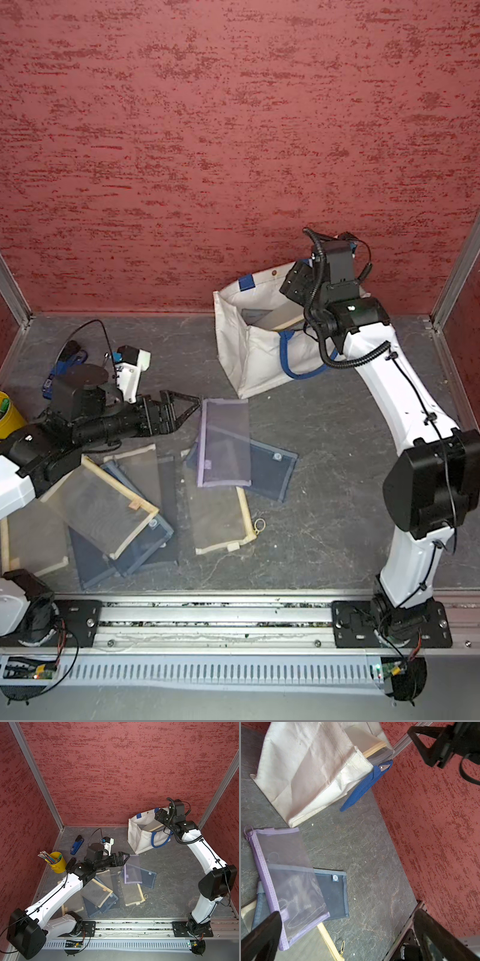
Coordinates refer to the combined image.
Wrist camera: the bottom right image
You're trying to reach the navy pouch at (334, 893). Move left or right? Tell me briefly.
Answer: The navy pouch at (334, 893)? left.
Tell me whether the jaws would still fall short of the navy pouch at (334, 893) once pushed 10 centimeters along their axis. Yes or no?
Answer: Yes
